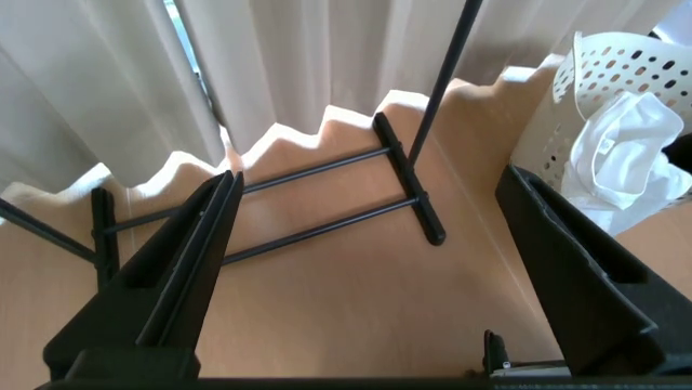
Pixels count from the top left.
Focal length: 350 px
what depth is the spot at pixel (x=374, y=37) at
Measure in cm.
78.1 cm
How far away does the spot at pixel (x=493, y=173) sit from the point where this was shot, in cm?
96.9 cm
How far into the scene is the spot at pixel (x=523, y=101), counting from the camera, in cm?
110.5 cm
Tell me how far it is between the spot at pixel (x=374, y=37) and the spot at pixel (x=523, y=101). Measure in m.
0.596 m
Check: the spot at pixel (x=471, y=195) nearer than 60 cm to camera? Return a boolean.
False
